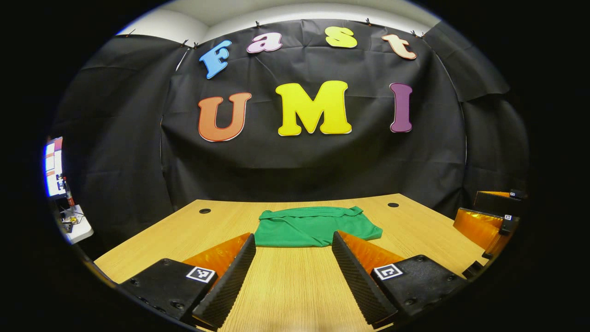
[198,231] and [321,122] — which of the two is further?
[321,122]

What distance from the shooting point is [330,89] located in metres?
0.589

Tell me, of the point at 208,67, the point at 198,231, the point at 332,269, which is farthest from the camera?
the point at 208,67

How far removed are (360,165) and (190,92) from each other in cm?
102.9

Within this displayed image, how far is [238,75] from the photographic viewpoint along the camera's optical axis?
1.912 ft

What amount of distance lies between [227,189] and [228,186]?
2.5 centimetres

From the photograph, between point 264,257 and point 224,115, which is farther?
point 224,115

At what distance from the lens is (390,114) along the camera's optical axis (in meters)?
0.589

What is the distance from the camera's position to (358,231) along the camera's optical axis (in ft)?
1.256

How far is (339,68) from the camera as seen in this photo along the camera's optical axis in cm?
55.7

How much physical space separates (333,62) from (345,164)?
60.5 cm

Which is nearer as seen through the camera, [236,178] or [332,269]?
[332,269]

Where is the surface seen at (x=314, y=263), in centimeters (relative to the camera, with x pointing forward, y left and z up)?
(27.6, -4.6, -25.3)

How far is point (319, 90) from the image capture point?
0.592 m

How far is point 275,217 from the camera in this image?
20.28 inches

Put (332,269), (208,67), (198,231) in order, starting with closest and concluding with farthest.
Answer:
(332,269)
(198,231)
(208,67)

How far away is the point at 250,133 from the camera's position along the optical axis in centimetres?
63.5

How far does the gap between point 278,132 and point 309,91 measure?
26.2 cm

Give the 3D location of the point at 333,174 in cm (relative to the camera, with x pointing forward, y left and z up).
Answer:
(67.3, -18.4, -4.1)

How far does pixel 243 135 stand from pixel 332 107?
0.433m

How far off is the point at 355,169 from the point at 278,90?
0.562 m

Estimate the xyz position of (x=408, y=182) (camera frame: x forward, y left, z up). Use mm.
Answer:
(637, -627, -94)

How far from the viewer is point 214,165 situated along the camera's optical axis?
0.669 metres
